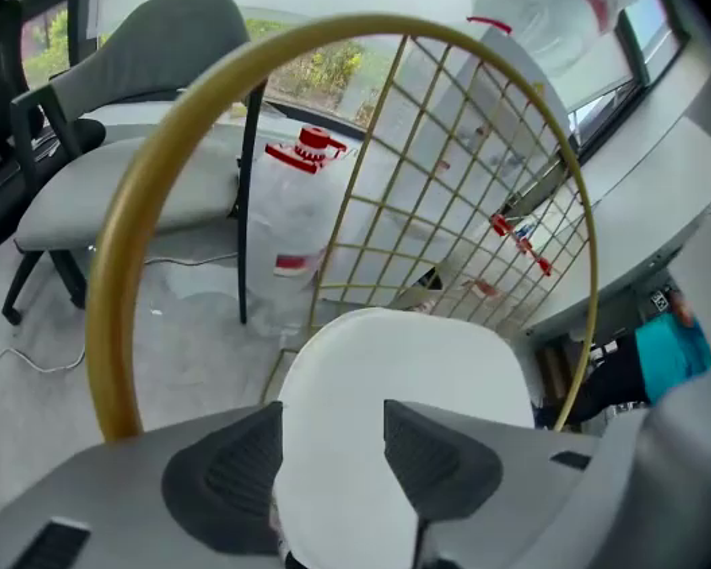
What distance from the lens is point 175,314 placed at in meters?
0.482

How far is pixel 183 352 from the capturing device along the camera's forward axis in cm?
44.4

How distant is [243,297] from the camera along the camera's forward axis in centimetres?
51.9

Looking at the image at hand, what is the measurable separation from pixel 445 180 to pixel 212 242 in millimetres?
792

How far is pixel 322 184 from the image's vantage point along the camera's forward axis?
16.31 inches

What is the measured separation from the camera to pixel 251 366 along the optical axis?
0.524 meters

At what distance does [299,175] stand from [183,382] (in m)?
0.601

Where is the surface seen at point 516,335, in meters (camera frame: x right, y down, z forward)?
(1.075, 0.311, 1.159)

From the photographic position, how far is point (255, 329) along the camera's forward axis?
58.8cm

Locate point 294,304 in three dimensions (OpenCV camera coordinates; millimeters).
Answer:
(-206, 65, 659)

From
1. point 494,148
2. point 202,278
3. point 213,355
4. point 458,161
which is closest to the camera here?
point 494,148

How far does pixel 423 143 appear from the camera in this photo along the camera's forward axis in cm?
33.6

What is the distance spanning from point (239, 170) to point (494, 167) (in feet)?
1.716

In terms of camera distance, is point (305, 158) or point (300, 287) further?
point (300, 287)

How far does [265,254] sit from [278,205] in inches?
5.90

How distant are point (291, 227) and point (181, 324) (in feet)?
1.493

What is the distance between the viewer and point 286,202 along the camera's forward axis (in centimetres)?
40.1

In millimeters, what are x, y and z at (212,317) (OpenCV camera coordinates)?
(-448, 98, 539)

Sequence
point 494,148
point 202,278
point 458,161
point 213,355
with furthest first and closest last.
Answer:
point 202,278, point 213,355, point 458,161, point 494,148

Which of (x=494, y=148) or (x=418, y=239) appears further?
(x=418, y=239)

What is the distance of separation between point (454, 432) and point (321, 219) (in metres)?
0.471

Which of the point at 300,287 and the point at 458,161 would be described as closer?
the point at 458,161

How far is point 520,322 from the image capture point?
44.43 inches
